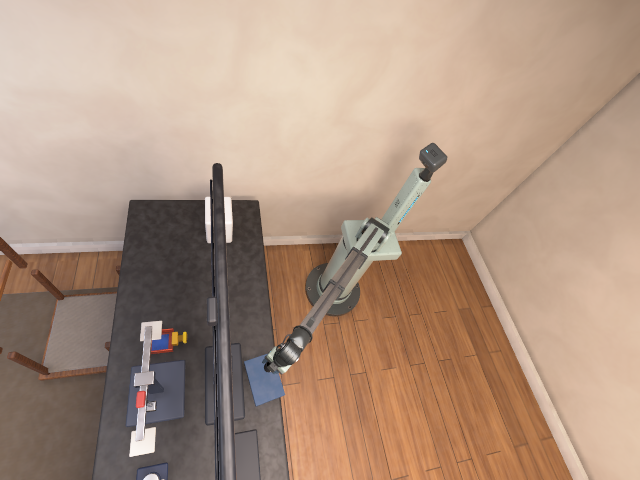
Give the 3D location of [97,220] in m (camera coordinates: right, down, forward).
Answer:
(-1.558, -0.137, 2.349)

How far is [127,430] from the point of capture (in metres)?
1.468

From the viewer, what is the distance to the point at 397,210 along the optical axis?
80.98 inches

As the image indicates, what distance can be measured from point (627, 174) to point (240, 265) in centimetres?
253.0

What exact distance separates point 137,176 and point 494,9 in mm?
2129

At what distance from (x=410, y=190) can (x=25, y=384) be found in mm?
2597

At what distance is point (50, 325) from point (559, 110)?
3680 mm

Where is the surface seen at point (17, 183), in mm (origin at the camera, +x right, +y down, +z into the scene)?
(-1761, -329, 1953)

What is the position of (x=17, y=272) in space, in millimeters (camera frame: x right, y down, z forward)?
(-2162, 232, 2397)

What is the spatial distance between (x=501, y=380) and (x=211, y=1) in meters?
3.246

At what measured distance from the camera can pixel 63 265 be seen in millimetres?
2496

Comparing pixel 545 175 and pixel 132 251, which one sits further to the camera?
pixel 545 175

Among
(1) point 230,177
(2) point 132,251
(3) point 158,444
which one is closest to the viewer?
(3) point 158,444

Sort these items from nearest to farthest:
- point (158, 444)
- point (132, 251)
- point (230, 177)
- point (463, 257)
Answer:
1. point (158, 444)
2. point (132, 251)
3. point (230, 177)
4. point (463, 257)

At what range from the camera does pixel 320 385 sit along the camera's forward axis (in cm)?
245.9

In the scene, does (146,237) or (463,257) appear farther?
(463,257)

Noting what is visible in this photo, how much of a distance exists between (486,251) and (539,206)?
703mm

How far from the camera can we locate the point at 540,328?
278.7cm

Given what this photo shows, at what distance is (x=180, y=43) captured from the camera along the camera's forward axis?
1.466 m

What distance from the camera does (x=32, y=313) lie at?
226.5 centimetres

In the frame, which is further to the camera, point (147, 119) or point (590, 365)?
point (590, 365)

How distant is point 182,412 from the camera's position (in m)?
1.533

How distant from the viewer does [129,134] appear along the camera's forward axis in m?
1.808
